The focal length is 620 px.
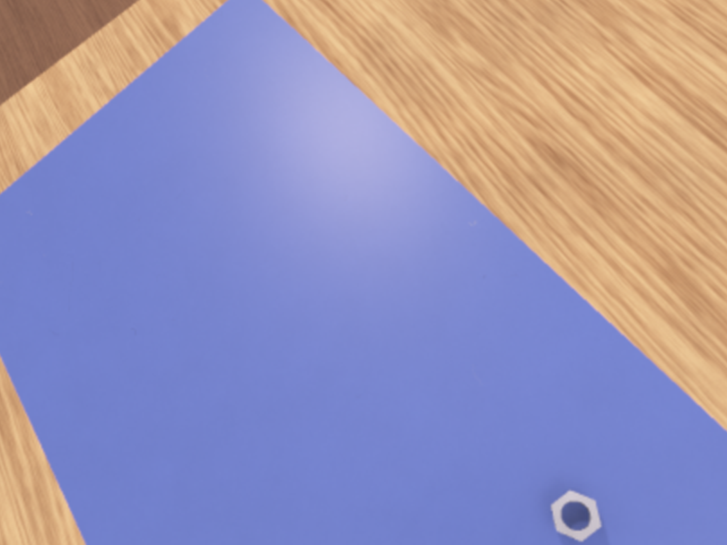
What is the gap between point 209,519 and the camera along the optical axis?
0.733 ft

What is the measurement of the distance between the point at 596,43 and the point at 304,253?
0.14 m

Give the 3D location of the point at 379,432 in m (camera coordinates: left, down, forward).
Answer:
(-0.005, 0.058, 0.220)

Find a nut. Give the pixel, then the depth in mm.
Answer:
(589, 508), 189 mm

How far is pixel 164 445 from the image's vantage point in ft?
0.78

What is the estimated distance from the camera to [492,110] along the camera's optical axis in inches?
10.22

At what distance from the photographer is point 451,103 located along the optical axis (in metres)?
0.27

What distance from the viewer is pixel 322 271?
251 millimetres

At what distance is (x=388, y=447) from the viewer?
21.8cm

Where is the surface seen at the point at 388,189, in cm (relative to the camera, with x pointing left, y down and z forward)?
(-0.9, -3.3, 25.8)

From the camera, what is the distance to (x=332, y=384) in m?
0.23

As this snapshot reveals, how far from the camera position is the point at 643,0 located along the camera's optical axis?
261 millimetres
